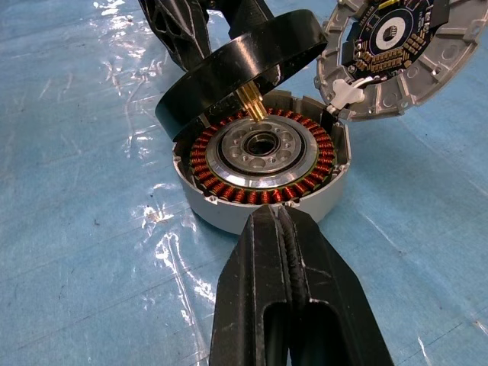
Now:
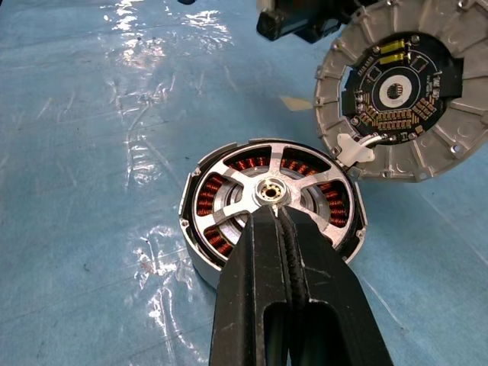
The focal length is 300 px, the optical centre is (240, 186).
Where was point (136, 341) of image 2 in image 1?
[148, 280]
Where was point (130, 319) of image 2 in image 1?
[141, 262]
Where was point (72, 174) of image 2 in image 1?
[76, 145]
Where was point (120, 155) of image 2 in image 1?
[121, 125]
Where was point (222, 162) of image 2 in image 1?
moved
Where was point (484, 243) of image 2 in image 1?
[478, 173]
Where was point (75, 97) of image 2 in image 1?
[73, 78]
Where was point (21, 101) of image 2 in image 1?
[22, 85]
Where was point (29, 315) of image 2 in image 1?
[47, 265]
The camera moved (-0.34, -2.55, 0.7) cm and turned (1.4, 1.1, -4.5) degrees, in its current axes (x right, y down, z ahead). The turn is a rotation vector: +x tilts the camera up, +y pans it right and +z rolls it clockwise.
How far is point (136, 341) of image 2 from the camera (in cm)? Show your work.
Same point in image 1: (148, 280)
Lens distortion: small
With the camera's turn undone = (148, 280) rotated by (-1.4, -1.1, 4.5) degrees = (133, 281)
Shift in y = 281 − 341 = -60 px
Pixels from centre = 281 − 186 = 95 px
Depth = (focal length × move down − pixels from centre × move ahead) ÷ shift = (300 × (-2.55) − 95 × 0.7) ÷ (-60) = (-765 − 66.5) ÷ (-60) = -831.5 ÷ (-60) = 13.9 cm
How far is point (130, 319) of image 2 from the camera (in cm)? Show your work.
Same point in image 1: (141, 262)
Lens distortion: small
With the camera's turn undone = (141, 262) rotated by (-1.4, -1.1, 4.5) degrees = (128, 262)
Shift in y = 262 − 319 = -57 px
Pixels from centre = 262 − 186 = 76 px
Depth = (focal length × move down − pixels from centre × move ahead) ÷ shift = (300 × (-2.55) − 76 × 0.7) ÷ (-57) = (-765 − 53.2) ÷ (-57) = -818.2 ÷ (-57) = 14.4 cm
